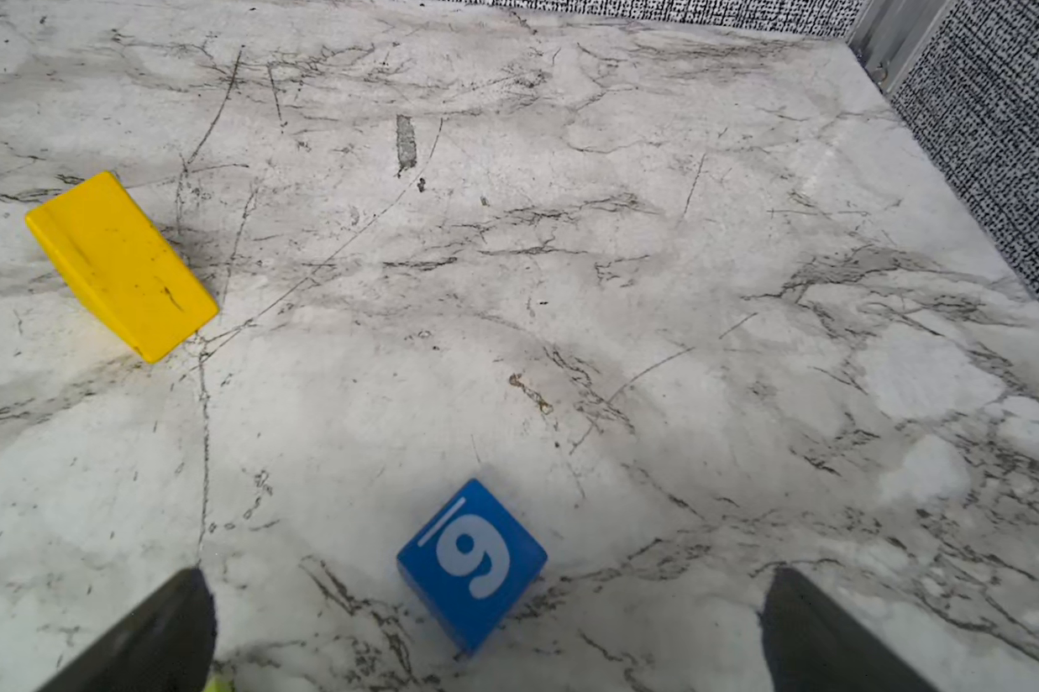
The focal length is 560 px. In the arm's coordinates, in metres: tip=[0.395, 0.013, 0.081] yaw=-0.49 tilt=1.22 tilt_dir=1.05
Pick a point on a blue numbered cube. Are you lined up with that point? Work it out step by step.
Blue numbered cube: pixel (472, 558)
Where the gripper would land if it went straight down: (462, 688)
Offset right in the picture ≈ 0.001 m
Offset up in the picture ≈ 0.026 m
Picture right, in the arm's axes = (cos(yaw), sin(yaw)) = (cos(-0.49), sin(-0.49)) = (0.882, -0.471)
Picture up, in the arm's axes = (-sin(yaw), cos(yaw)) = (0.471, 0.882)
Move = offset right × picture right + offset up × picture up = 0.001 × (0.882, -0.471) + 0.026 × (0.471, 0.882) = (0.013, 0.022) m
New position = tip + move = (0.395, 0.013) + (0.013, 0.022) = (0.408, 0.035) m
Distance to move = √(0.013² + 0.022²) = 0.026 m
Lined up (within 0.02 m)? 0.026 ≥ 0.02, so no
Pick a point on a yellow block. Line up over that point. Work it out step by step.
Yellow block: pixel (113, 257)
Where the gripper would land if it went straight down: (462, 688)
Offset right in the picture ≈ -0.122 m
Offset up in the picture ≈ 0.110 m
Picture right, in the arm's axes = (cos(yaw), sin(yaw)) = (cos(-0.49), sin(-0.49)) = (0.882, -0.471)
Picture up, in the arm's axes = (-sin(yaw), cos(yaw)) = (0.471, 0.882)
Move = offset right × picture right + offset up × picture up = -0.122 × (0.882, -0.471) + 0.110 × (0.471, 0.882) = (-0.056, 0.154) m
New position = tip + move = (0.395, 0.013) + (-0.056, 0.154) = (0.339, 0.167) m
Distance to move = √((-0.056)² + 0.154²) = 0.164 m
Lined up to begin with (within 0.02 m)? 0.164 ≥ 0.02, so no
